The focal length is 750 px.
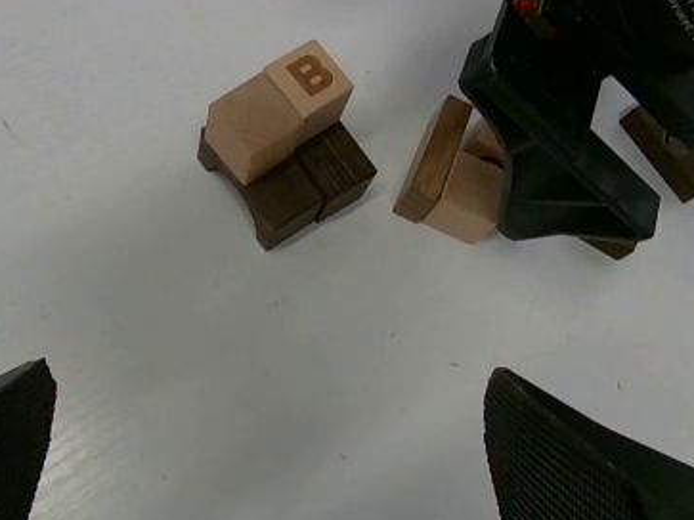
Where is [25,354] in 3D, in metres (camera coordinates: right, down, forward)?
(-0.142, 0.042, 0.320)

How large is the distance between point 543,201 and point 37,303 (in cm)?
22.7

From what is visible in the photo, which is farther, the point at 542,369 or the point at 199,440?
the point at 542,369

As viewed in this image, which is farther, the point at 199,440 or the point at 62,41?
the point at 62,41

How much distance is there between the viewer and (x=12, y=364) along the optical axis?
1.041 ft

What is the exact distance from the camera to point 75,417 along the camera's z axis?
1.038 feet

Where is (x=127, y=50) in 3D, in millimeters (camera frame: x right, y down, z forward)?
(-114, -108, 383)

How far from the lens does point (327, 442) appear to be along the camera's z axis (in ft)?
1.116

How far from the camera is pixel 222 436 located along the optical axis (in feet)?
1.080

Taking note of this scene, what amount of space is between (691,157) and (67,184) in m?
0.334

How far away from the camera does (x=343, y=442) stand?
0.342 meters

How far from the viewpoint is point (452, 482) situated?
1.141 feet

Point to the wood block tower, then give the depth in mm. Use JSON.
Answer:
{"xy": [281, 142], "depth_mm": 323}

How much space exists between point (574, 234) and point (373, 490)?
14.4 cm

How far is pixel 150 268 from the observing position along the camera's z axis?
1.138 feet

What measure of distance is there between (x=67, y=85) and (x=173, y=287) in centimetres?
11.8

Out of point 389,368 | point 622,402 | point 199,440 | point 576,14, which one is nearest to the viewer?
point 576,14

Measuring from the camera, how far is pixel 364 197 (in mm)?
387
